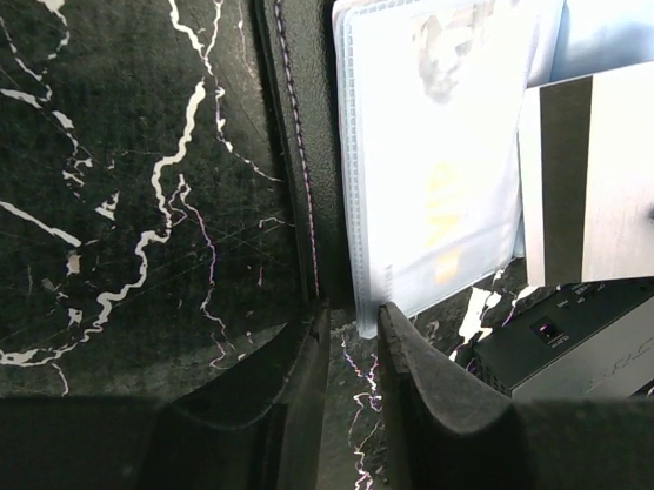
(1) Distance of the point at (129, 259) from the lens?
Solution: Approx. 0.117 m.
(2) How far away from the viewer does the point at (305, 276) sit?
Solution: Approx. 0.140 m.
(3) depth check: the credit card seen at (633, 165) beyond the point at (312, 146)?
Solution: Yes.
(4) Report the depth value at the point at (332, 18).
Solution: Approx. 0.096 m.
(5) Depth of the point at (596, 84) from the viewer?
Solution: Approx. 0.125 m.
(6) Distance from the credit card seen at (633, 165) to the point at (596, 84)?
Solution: Approx. 0.031 m.
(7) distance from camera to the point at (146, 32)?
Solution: Approx. 0.092 m.
